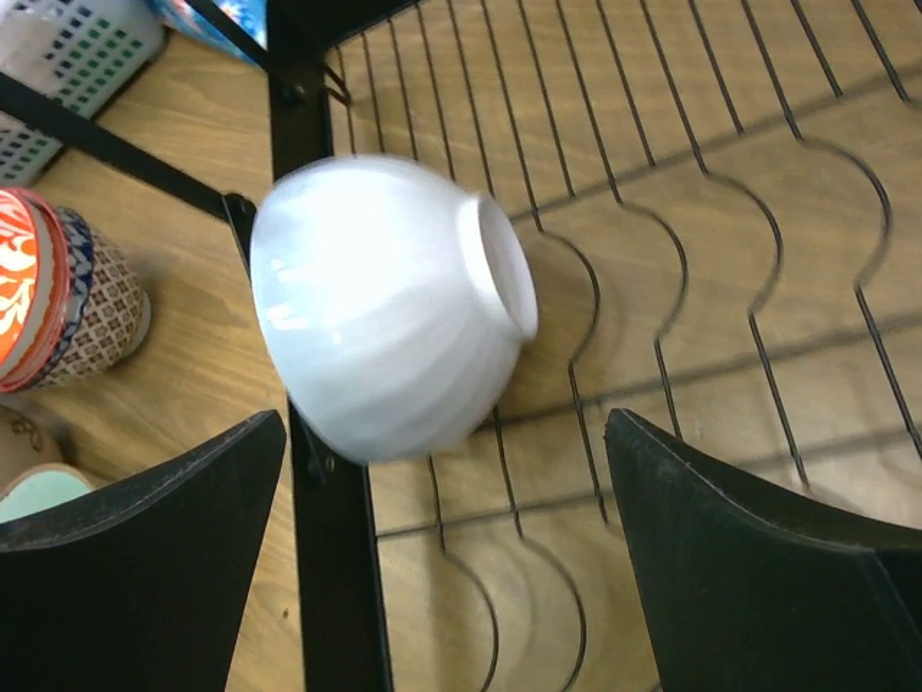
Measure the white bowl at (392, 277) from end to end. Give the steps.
Physical size ≈ 10.2 cm
Edges: (359, 157), (433, 450)
Size in the image = √((433 - 359)² + (450 - 157)²) = 302 px
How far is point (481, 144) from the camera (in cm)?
30.2
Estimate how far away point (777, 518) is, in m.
0.077
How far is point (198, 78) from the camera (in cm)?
41.5
